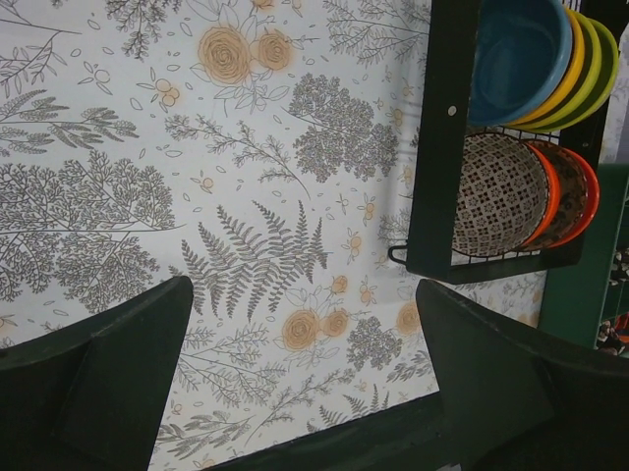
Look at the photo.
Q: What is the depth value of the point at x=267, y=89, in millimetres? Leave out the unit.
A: 299
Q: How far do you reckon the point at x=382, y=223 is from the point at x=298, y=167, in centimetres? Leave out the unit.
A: 11.5
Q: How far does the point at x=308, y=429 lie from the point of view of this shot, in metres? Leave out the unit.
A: 0.383
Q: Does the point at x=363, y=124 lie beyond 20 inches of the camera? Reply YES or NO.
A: NO
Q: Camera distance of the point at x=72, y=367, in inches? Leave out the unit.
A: 3.0
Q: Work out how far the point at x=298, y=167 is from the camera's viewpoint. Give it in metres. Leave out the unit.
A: 0.325
